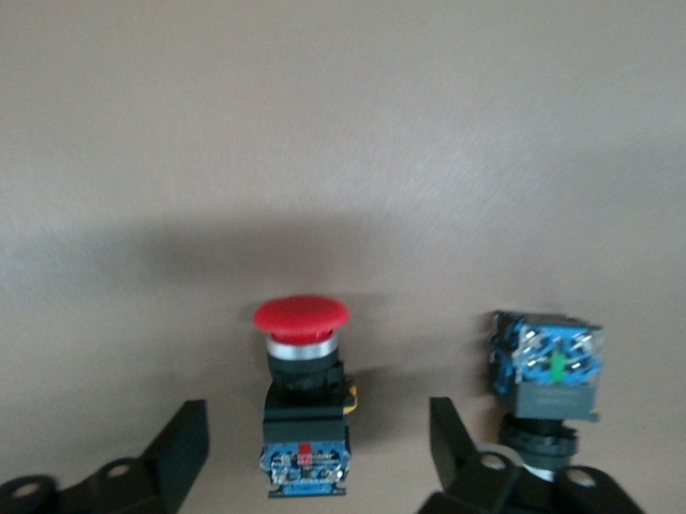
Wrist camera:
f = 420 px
- depth reading for the surface at x=73, y=153 (meters): 0.176
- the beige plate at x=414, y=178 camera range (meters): Beige plate not found.
- depth of the surface at x=438, y=66 (meters): 0.176
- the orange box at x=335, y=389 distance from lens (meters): Orange box not found.
